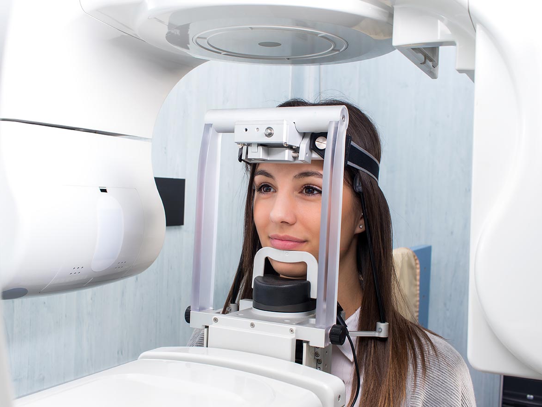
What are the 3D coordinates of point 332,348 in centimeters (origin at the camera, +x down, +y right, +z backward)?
(32, 14, -121)

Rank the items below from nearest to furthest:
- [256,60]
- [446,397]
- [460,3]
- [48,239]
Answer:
[460,3] < [48,239] < [256,60] < [446,397]

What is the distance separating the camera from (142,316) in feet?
6.66

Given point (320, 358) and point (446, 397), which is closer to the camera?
point (320, 358)

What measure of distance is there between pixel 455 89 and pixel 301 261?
7.35ft

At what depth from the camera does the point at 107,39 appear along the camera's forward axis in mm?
844

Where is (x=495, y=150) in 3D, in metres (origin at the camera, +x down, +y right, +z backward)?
(-0.06, 0.25, -0.61)

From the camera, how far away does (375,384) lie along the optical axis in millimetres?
1088

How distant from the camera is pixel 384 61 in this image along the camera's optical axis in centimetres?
307

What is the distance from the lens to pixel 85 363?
1.78 meters

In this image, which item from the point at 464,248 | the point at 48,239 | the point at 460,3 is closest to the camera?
the point at 460,3

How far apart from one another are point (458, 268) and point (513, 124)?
2442 millimetres

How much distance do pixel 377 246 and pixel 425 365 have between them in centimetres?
28

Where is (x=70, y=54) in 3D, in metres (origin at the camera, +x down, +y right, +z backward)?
(-0.22, -0.30, -0.80)

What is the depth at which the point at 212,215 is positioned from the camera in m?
0.99

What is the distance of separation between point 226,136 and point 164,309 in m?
0.86

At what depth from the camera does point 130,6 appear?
766 millimetres

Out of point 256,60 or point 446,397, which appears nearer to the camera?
point 256,60

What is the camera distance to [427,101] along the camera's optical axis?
2963 mm

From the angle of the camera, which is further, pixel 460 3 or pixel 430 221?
pixel 430 221

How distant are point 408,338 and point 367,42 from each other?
0.67 metres

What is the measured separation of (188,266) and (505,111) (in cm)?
179

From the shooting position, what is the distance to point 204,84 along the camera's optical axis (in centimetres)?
230
